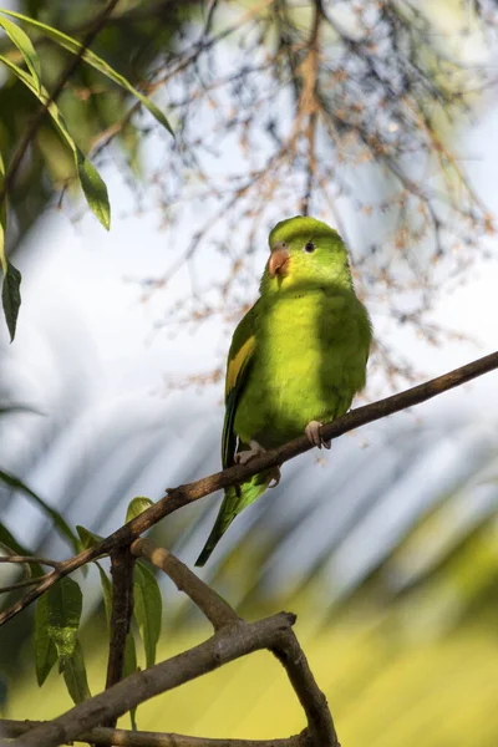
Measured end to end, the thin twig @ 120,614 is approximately 97 millimetres.
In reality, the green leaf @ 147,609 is 16 millimetres wide.
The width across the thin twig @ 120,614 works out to 11 millimetres.
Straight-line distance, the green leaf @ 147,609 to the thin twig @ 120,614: 53 millimetres.
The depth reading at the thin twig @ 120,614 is 802 millimetres.
